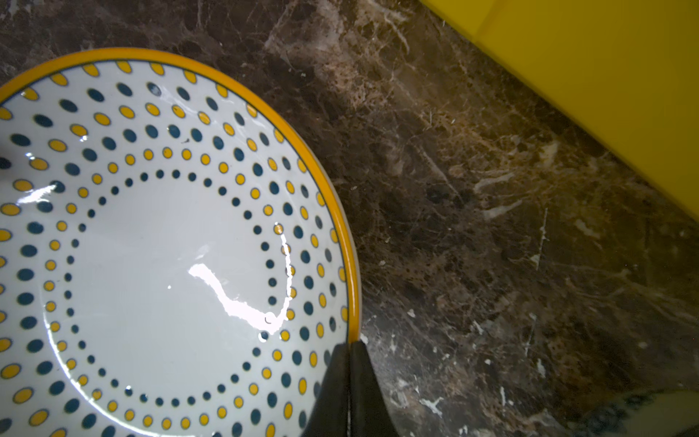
Tell me: the spot at column 102, row 26 or the spot at column 578, row 390, which is nearer the camera?

the spot at column 578, row 390

Tell me the distance between the camera and the spot at column 265, row 241.

~13.2 cm

Are the camera and the spot at column 58, row 182 separated by more than 7 cm?

yep

distance from camera to the spot at column 409, row 281?

~15.0 cm

how far the spot at column 58, row 182 from the spot at column 102, row 26

~11.1 cm

From this vantage point, how far off is the spot at column 618, row 314?

~14.0 cm

